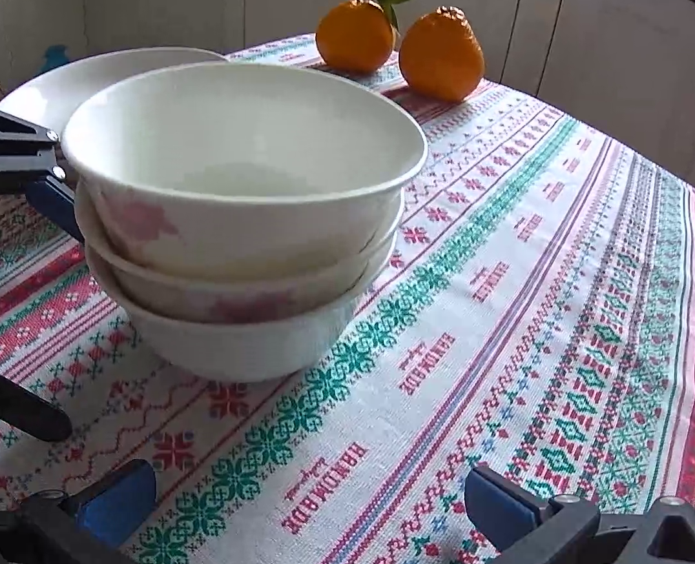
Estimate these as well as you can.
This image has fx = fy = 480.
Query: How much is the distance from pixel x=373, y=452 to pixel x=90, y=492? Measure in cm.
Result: approx. 10.2 cm
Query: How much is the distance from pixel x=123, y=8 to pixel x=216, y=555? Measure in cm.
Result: approx. 188.1 cm
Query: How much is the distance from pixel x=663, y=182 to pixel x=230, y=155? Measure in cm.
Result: approx. 43.7 cm
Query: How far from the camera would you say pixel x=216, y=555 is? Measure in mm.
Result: approx. 129 mm
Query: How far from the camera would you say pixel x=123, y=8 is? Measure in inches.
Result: approx. 56.3 in
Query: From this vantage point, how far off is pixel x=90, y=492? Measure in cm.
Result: approx. 9.1 cm
